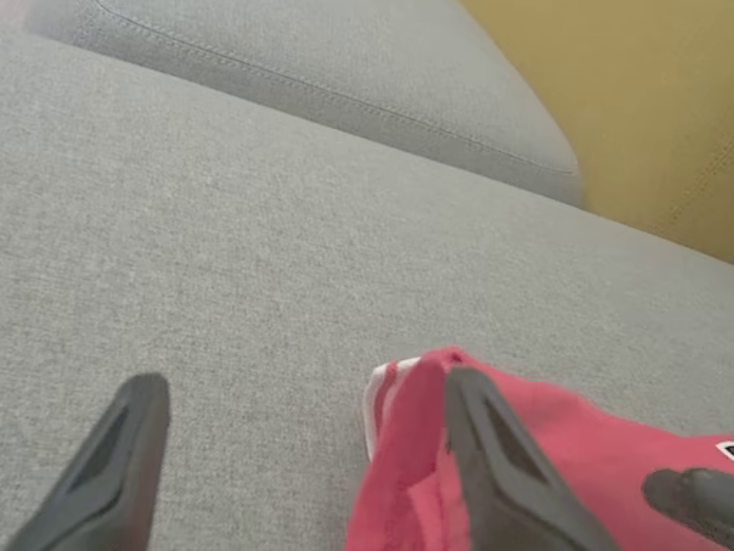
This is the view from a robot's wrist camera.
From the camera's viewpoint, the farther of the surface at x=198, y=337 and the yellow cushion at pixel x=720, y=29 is the yellow cushion at pixel x=720, y=29.
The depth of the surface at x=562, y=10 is 966mm.
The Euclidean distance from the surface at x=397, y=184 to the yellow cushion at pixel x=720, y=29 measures 491mm.
